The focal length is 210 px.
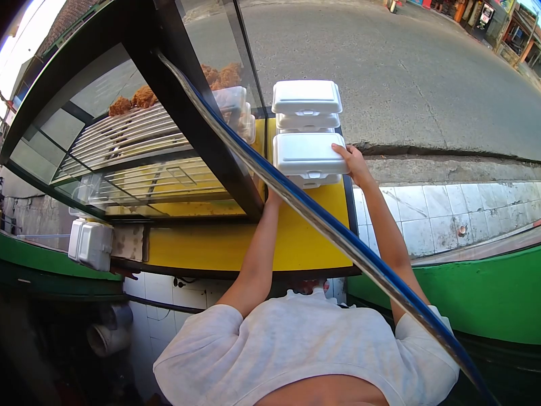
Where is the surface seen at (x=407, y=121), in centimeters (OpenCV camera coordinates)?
(131.9, -79.8, 159.9)

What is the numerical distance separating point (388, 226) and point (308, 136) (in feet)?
0.949

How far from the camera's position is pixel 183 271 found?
67.8cm

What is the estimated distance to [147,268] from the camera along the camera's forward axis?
62.4 cm

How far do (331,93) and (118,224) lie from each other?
33.68 inches

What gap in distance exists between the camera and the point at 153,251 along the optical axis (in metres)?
0.630

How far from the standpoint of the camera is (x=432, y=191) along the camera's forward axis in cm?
136.8

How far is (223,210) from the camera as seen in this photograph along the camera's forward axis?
1.951ft

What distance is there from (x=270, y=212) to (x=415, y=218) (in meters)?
1.418

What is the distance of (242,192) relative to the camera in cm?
41.9

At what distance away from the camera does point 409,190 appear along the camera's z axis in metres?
1.422

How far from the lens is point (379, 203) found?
416 millimetres

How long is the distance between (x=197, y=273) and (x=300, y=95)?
66.8 centimetres

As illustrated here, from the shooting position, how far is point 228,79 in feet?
1.227

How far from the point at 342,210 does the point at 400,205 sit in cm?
114.7

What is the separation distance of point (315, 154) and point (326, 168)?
4.1cm

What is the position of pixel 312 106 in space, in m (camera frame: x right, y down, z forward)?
(0.105, -0.249, 0.491)

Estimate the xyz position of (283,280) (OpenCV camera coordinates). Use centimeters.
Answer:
(4.3, 27.9, 71.7)
